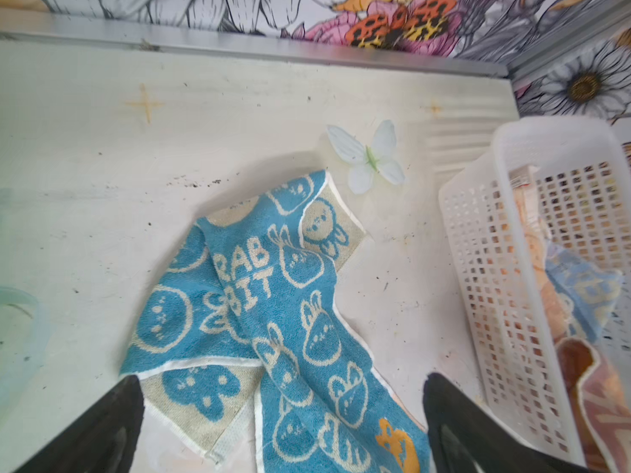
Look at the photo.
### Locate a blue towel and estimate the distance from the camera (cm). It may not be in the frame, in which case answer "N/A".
x=307, y=337, 26.6 centimetres

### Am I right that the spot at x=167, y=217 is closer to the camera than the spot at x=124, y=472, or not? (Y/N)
N

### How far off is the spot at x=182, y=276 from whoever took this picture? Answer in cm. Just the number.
22.9

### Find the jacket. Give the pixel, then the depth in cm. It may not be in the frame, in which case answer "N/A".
N/A

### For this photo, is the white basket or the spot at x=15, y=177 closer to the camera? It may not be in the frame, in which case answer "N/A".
spot at x=15, y=177

